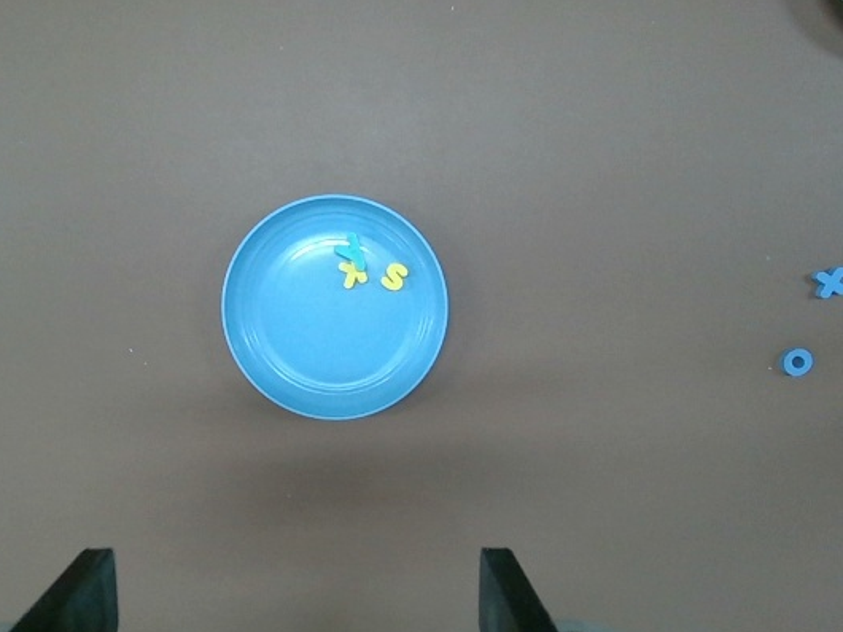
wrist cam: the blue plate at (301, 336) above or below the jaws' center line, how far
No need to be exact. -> Up 2 cm
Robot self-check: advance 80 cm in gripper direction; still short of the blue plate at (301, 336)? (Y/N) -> N
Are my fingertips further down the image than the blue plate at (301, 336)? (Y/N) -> Y
